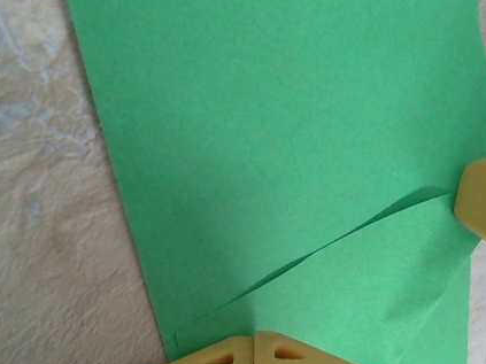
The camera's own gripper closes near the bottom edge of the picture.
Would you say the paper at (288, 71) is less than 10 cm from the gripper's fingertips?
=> Yep
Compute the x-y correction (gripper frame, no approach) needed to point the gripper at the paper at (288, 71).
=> Right: 0.7 cm, up: 5.5 cm
